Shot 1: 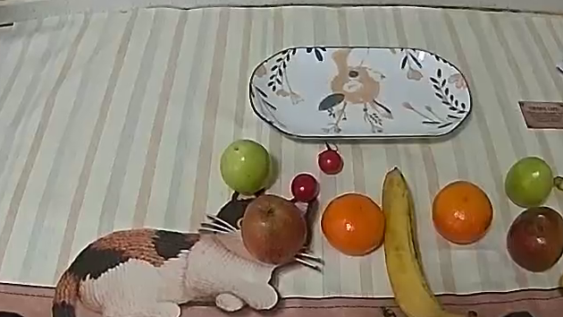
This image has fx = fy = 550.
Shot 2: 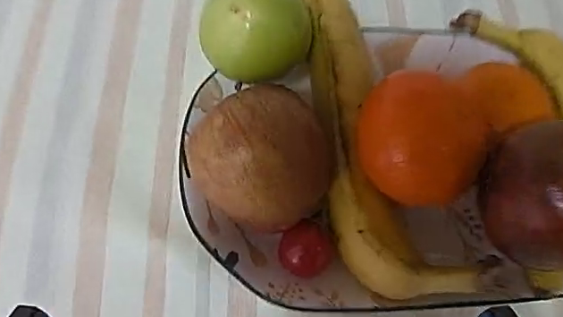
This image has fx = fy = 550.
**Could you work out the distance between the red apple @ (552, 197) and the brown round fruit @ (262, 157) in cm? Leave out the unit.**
12.0

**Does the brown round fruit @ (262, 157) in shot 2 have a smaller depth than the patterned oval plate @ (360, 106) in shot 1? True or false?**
True.

